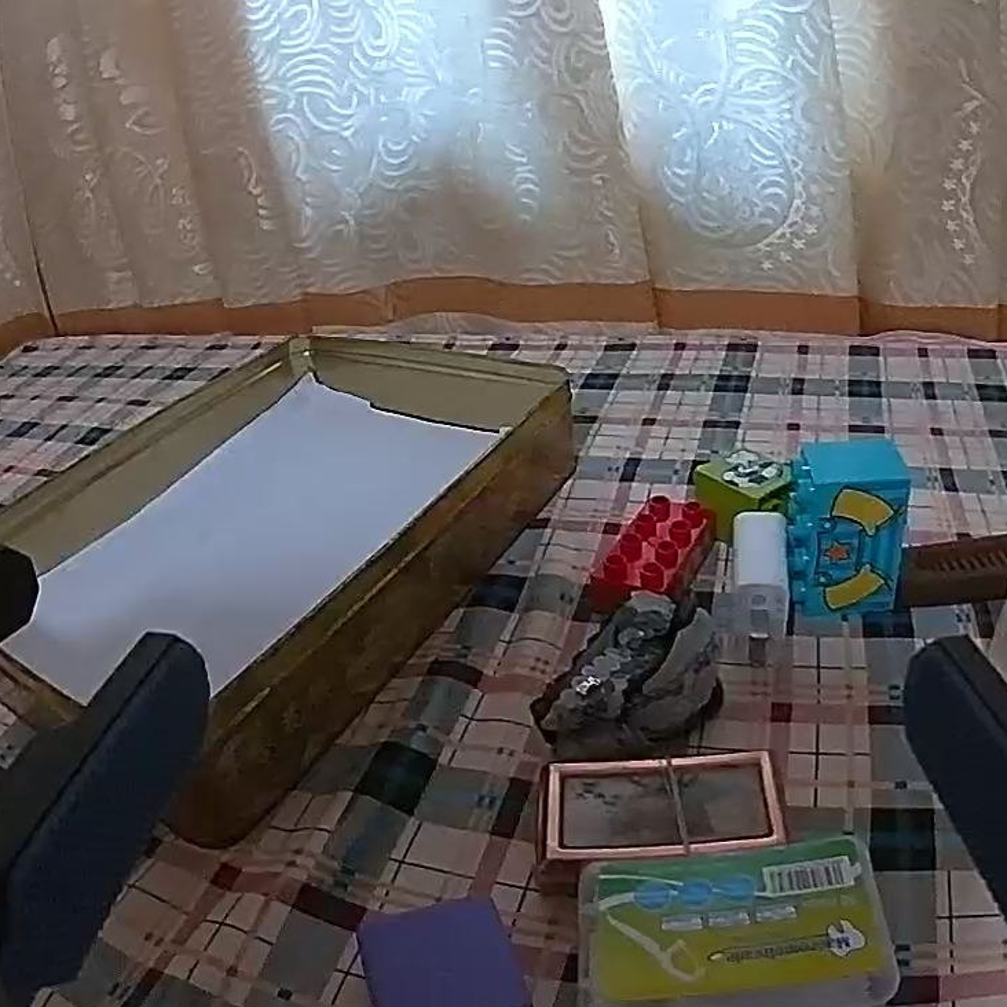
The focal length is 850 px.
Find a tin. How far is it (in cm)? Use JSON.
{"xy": [407, 593], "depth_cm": 31.4}
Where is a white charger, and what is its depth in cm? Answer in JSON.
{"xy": [761, 572], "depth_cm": 29.3}
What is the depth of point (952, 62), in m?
0.469
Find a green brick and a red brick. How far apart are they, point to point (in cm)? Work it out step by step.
Green brick: at (738, 479), depth ≈ 36.3 cm
Red brick: at (655, 545), depth ≈ 35.0 cm
Difference in the image plane ≈ 4.6 cm
Depth difference = 36.3 - 35.0 = 1.3 cm
Distance = sqrt(difference in the image plane^2 + depth difference^2) = sqrt(4.6^2 + 1.3^2) = 4.8 cm
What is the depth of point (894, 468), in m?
0.300
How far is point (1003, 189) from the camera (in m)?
0.498
